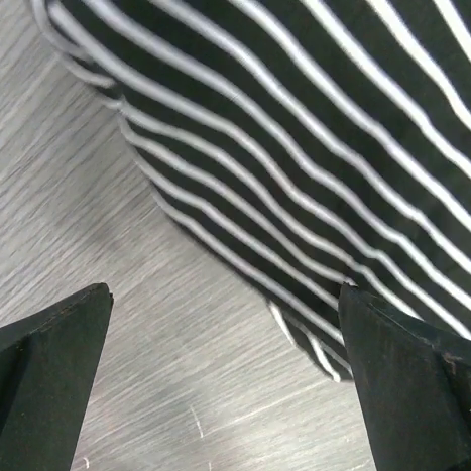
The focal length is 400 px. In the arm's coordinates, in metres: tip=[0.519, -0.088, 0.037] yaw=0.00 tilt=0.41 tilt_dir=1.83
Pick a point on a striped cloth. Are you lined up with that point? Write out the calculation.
Striped cloth: at (362, 143)
Spot straight below the gripper: (228, 270)
Offset right in the image ≈ 0.044 m
Offset up in the image ≈ 0.056 m
Image right, in the arm's axes = (cos(yaw), sin(yaw)) = (cos(0.00), sin(0.00)) = (1.000, 0.000)
Image up, in the arm's axes = (-sin(yaw), cos(yaw)) = (0.000, 1.000)
Move = offset right × image right + offset up × image up = 0.044 × (1.000, 0.000) + 0.056 × (0.000, 1.000) = (0.044, 0.056) m
Goal = tip + move = (0.519, -0.088) + (0.044, 0.056) = (0.563, -0.032) m
Distance to move = √(0.044² + 0.056²) = 0.071 m
Lined up (within 0.02 m)? 0.071 ≥ 0.02, so no
